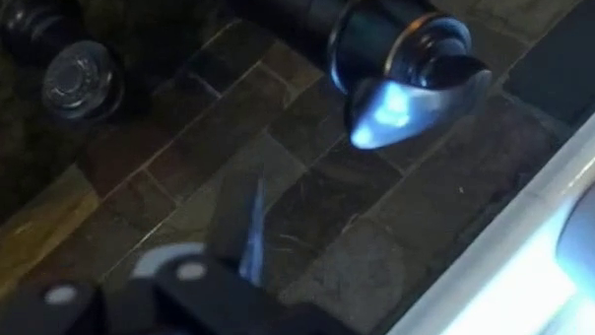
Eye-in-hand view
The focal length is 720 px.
1. Which one is closer up, point (255, 308) or point (386, 14)? Reply in plain English.
In the depth comparison of point (255, 308) and point (386, 14), the closer one is point (255, 308).
2. What is the distance between the camera and point (22, 173), in centimetres? Reply in plain English.
From where the picture was taken, point (22, 173) is about 46.3 cm away.
3. Depth-wise, which is further back, point (22, 191) or point (495, 81)? Reply in plain English.
In terms of distance to the camera, between point (22, 191) and point (495, 81) the larger belongs to point (22, 191).
4. Compute the depth of point (164, 234) in camera coordinates. Use centimetres. Reply in plain English.
The depth of point (164, 234) is 41.9 cm.
5. How far into the scene is point (168, 219), counting from the camera, in centimetres? Reply in plain English.
The distance between the lens and point (168, 219) is 42.3 cm.
6. Please compute the straight-line distance between point (386, 14) and point (168, 219). Use centimetres. Reply in plain English.
Point (168, 219) lies at a distance from point (386, 14) of about 19.9 cm.
